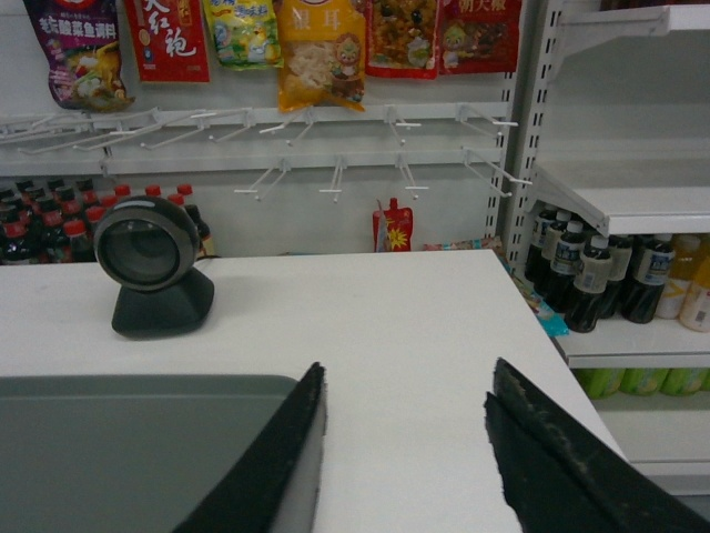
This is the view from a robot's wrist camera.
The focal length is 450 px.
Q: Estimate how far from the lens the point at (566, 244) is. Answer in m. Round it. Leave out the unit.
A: 0.96
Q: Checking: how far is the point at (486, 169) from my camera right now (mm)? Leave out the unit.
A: 1084
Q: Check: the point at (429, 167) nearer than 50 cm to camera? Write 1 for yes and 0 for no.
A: 0
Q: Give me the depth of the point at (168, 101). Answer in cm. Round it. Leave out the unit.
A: 95
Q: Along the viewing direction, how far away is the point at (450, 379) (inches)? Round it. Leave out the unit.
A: 16
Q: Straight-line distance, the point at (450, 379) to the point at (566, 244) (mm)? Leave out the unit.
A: 672
